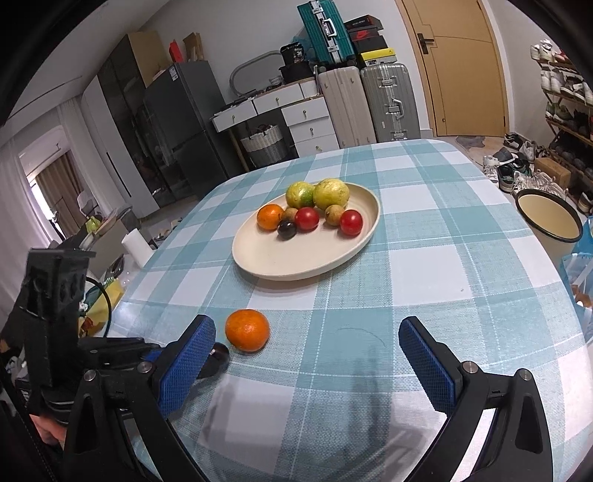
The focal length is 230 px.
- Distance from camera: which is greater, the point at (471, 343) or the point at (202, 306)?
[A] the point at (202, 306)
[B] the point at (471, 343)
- A
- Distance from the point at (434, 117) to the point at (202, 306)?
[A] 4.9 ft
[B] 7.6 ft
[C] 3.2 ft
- B
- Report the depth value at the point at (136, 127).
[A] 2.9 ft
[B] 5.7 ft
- B
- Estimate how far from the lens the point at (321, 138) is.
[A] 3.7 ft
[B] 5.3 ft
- B
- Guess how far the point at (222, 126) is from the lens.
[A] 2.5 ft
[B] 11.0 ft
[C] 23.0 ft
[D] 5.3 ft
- D
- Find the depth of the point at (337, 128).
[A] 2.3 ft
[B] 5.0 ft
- B
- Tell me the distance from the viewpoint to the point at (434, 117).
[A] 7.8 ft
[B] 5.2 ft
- B
